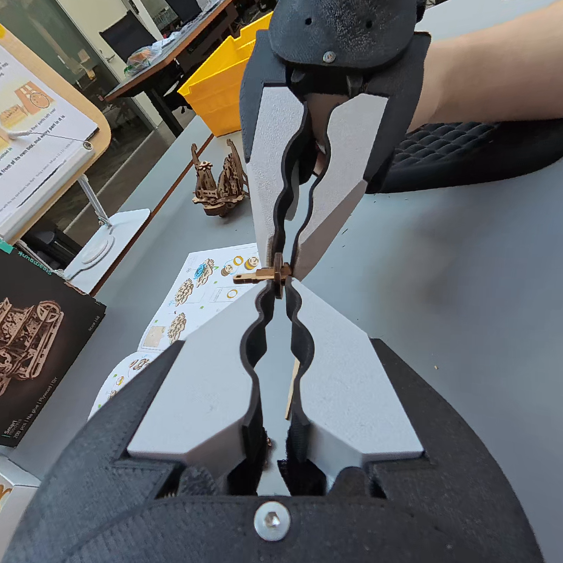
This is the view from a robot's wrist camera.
1. Roughly how far is the grey table @ (461, 319) from the small wooden ship model @ (220, 186) in the actual scene?
32.2 centimeters
2. What depth would a depth sensor at the camera report for the small wooden ship model @ (220, 186)?
41.0 centimeters
3. Is the surface at (22, 158) at less than 20 centimeters from the camera?
no
4. How much distance separates the camera from the grey table @ (461, 319)?
20.9 centimeters
5. In this photo, does the surface at (260, 449) lie less than 9 centimeters from the point the shot was taken from?
no
6. The surface at (93, 64) — depth?
413.6 centimeters
7. Which of these two is further from the camera: the surface at (554, 202), the surface at (426, 146)?
the surface at (426, 146)
